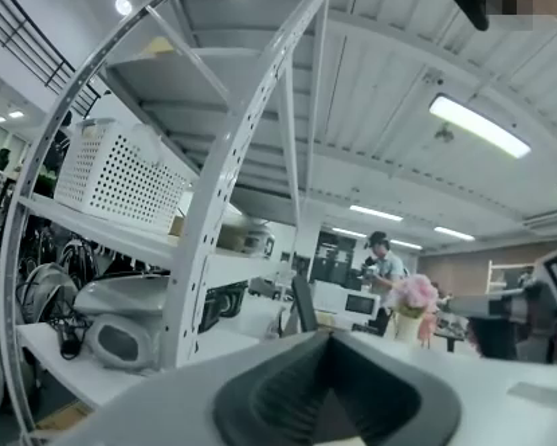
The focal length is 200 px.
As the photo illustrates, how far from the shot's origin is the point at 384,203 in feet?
13.716

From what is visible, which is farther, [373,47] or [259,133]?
[373,47]

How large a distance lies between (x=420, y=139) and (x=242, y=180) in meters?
2.332

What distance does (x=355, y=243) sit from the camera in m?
4.527

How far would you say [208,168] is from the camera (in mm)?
264

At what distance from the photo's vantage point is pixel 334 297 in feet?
5.778

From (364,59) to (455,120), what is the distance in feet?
3.296

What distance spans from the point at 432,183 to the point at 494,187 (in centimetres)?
110.6

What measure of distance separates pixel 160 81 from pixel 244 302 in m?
1.578

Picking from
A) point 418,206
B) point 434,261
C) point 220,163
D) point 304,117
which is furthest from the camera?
point 434,261

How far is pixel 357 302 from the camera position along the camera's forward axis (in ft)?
5.592

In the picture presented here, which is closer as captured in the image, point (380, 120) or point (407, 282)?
point (407, 282)

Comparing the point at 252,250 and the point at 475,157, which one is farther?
the point at 475,157

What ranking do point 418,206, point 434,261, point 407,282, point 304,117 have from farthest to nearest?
point 434,261
point 418,206
point 304,117
point 407,282

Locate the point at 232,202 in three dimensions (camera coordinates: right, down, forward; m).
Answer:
(-0.403, -0.183, 1.805)

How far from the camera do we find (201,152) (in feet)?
3.264

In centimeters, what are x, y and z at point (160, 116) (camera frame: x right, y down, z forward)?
(-48.5, -42.2, 74.0)

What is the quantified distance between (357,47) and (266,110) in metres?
1.620

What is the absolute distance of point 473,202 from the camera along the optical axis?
8.299 feet

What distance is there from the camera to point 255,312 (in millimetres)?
1439

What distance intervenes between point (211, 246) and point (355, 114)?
100.74 inches

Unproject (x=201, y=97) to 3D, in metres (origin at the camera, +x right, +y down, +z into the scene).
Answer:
(-0.254, -0.392, 0.590)

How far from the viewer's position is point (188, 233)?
0.248 metres
